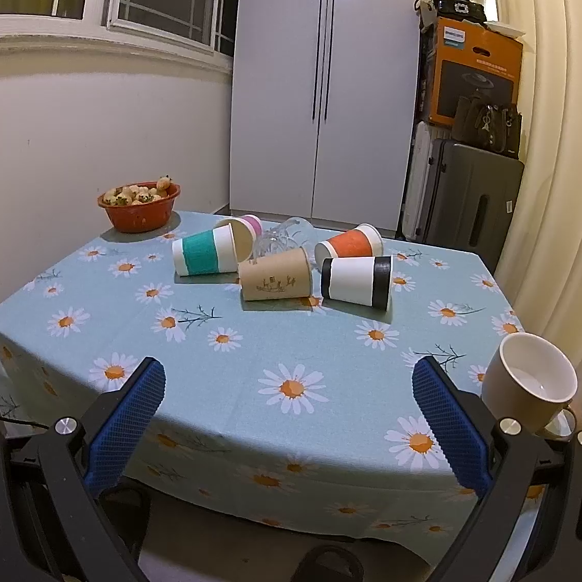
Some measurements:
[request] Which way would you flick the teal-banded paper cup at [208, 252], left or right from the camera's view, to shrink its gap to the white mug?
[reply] right
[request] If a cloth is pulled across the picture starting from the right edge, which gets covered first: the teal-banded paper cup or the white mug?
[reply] the white mug
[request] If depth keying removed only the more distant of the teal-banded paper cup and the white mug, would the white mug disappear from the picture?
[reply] no
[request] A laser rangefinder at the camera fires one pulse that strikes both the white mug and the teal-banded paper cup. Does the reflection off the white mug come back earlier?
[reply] yes
